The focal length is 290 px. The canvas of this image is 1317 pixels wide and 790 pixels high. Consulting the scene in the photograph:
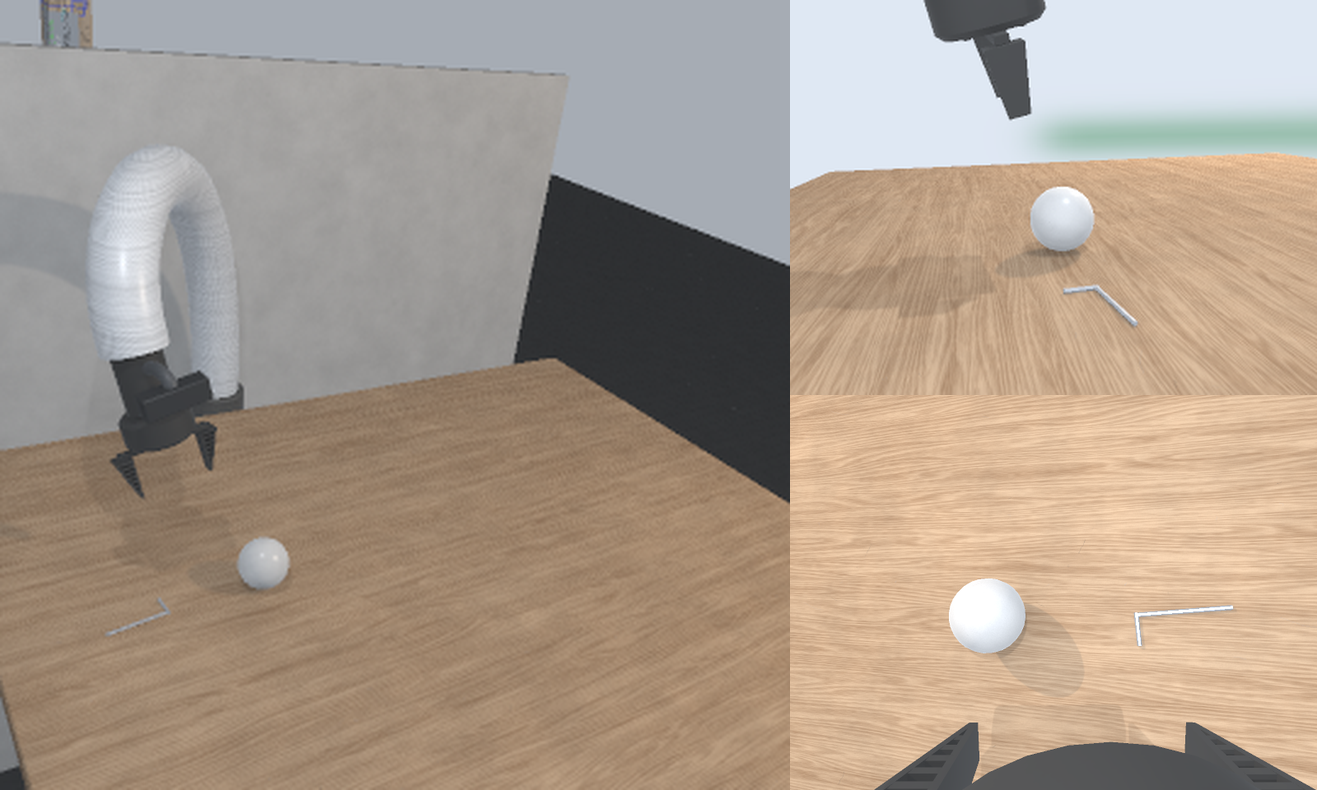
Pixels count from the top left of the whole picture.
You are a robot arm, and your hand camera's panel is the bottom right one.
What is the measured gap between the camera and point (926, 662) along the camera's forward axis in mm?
263

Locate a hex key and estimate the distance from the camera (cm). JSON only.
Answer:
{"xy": [1172, 612], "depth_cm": 22.1}

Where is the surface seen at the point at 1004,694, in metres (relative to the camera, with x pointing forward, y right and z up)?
(0.244, -0.041, -0.085)

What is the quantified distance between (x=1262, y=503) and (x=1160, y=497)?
7.3 centimetres

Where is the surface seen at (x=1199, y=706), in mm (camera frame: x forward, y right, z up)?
(212, 105, -82)

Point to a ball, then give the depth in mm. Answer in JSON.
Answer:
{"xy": [987, 616], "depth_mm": 197}

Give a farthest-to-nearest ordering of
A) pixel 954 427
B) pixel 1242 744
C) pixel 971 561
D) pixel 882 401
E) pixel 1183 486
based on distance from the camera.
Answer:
1. pixel 882 401
2. pixel 954 427
3. pixel 971 561
4. pixel 1183 486
5. pixel 1242 744

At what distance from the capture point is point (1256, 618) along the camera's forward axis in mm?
211

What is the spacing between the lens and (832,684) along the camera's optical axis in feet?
0.92

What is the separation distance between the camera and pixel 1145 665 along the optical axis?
0.732ft

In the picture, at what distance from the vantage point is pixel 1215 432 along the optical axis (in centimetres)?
23.3

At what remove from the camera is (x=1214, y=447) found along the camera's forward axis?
232mm

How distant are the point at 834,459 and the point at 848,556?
11.1 centimetres

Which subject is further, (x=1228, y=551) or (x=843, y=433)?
(x=843, y=433)

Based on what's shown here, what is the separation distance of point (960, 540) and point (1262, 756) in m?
0.29

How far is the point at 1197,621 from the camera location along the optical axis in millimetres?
219

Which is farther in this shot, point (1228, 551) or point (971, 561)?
point (971, 561)

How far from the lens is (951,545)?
272 mm
